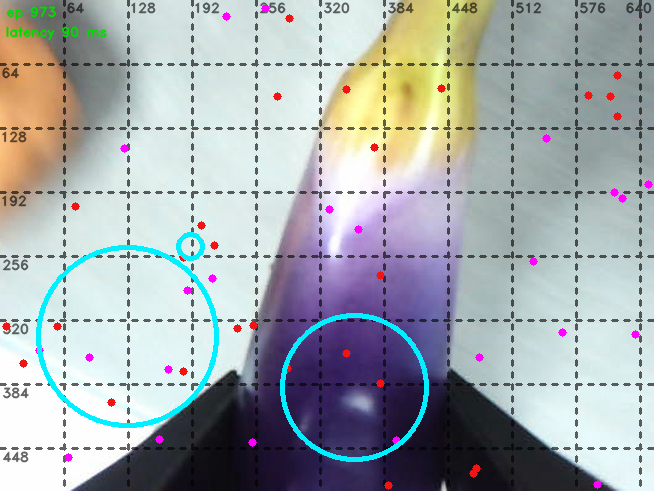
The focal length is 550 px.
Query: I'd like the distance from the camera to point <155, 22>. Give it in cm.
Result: About 17.6 centimeters
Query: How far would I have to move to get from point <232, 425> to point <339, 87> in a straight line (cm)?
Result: About 6.4 centimeters
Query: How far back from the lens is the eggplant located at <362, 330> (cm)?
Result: About 8.4 centimeters
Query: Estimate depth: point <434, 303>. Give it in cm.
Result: About 9.1 centimeters
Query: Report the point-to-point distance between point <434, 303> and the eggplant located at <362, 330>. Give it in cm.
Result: About 1.5 centimeters
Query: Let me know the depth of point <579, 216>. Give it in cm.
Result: About 19.3 centimeters
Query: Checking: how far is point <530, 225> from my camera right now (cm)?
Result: About 19.5 centimeters
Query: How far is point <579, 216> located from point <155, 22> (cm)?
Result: About 15.5 centimeters
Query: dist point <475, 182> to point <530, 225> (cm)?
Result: About 2.6 centimeters
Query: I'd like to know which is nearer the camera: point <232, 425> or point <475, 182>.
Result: Point <232, 425>
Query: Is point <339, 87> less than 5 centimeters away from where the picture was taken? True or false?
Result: False
